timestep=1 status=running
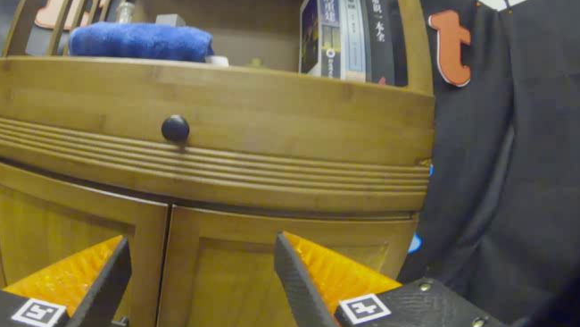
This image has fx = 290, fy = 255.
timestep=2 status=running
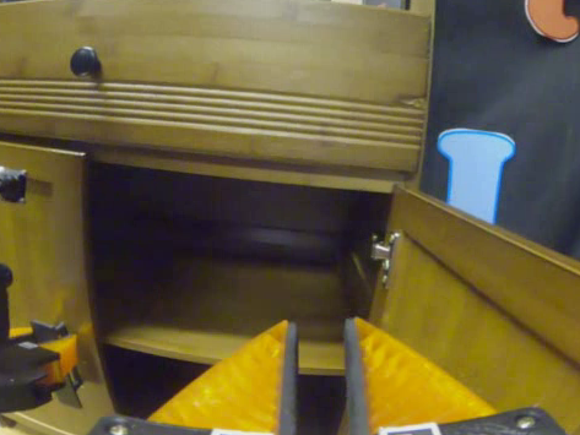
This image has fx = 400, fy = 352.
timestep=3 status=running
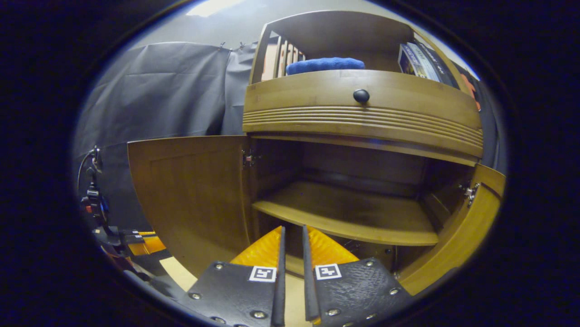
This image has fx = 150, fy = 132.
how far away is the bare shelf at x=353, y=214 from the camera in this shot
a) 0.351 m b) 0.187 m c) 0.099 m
a)
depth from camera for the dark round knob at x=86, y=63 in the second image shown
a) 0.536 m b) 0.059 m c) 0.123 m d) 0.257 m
d)
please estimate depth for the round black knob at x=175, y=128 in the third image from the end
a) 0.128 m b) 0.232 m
b)
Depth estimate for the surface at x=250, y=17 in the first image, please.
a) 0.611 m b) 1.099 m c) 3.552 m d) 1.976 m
a)
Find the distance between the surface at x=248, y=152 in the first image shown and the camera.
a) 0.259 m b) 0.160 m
a)
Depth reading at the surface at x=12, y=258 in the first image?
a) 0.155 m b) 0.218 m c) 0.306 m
b)
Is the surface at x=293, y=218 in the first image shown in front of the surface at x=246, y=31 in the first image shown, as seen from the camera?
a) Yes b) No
a)
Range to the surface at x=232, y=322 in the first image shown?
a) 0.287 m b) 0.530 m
a)
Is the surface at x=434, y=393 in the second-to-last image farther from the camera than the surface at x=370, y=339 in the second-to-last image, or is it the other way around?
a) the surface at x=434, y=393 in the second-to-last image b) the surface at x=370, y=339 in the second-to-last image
b)
